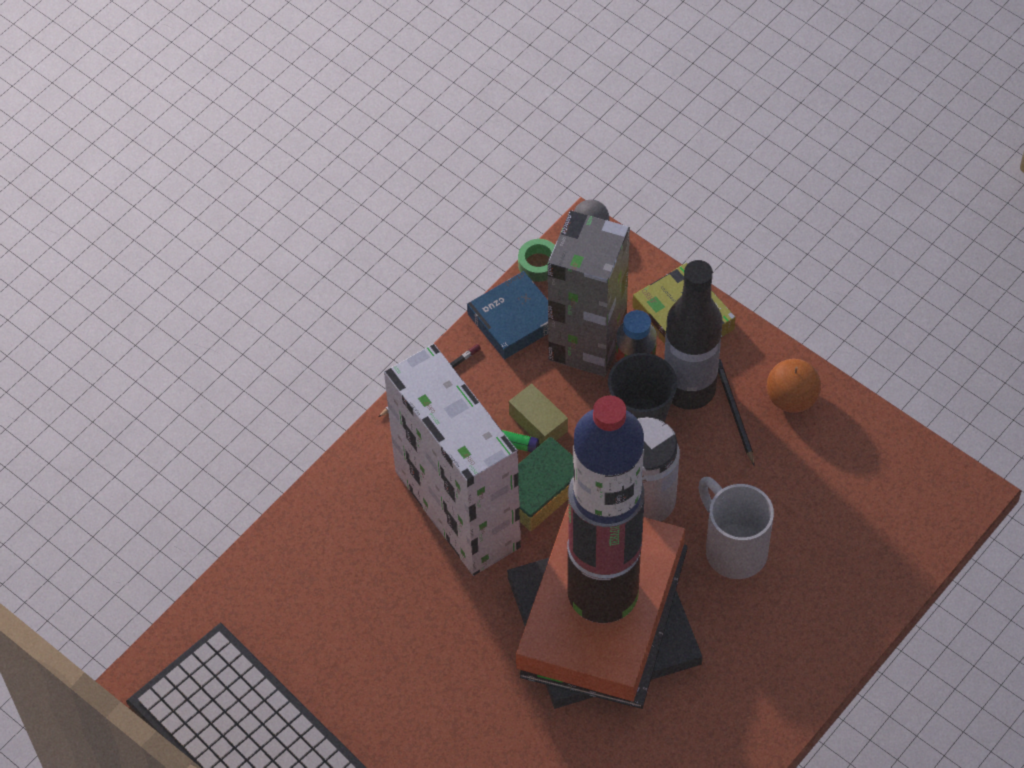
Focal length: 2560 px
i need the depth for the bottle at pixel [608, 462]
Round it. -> 2.4 meters
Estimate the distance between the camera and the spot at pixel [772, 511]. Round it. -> 2.7 meters
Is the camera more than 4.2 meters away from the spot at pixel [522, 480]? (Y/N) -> N
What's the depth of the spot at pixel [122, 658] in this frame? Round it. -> 2.7 meters
